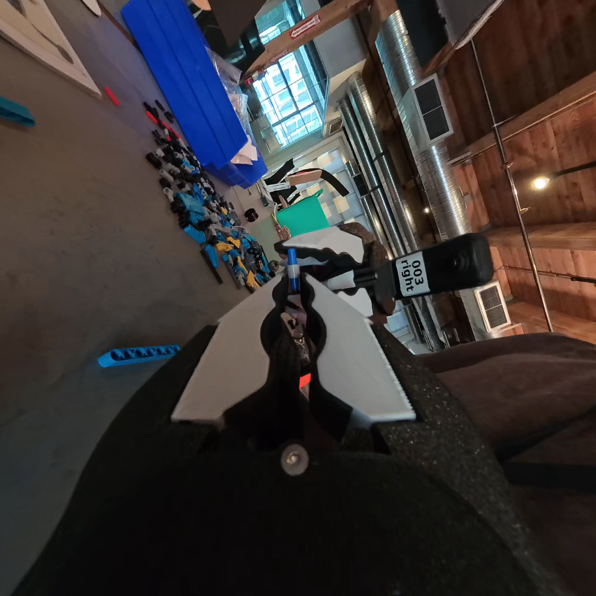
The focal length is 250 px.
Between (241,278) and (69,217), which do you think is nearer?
(69,217)

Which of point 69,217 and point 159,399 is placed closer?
point 159,399

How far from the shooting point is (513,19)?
2335mm

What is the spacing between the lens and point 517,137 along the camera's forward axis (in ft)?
9.207

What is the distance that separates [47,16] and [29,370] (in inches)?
12.43

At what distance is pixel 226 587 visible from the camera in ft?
0.122

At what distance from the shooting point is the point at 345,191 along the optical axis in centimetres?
161.2

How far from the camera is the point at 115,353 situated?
5.40 inches

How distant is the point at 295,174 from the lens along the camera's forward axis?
153.8cm

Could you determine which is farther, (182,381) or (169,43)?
(169,43)

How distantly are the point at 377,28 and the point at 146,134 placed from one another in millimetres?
4777

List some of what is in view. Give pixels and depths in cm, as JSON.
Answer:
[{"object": "blue bin", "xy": [187, 80], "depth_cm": 42.4}]

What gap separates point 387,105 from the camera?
14.321ft

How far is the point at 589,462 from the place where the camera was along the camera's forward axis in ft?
0.576

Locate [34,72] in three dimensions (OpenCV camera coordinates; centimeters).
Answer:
(-18.9, -16.1, 17.9)

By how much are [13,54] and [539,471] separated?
1.531 feet

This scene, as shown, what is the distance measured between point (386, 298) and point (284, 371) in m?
0.189

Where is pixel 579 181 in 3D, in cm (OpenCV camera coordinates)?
(275.2, -113.8, 244.8)
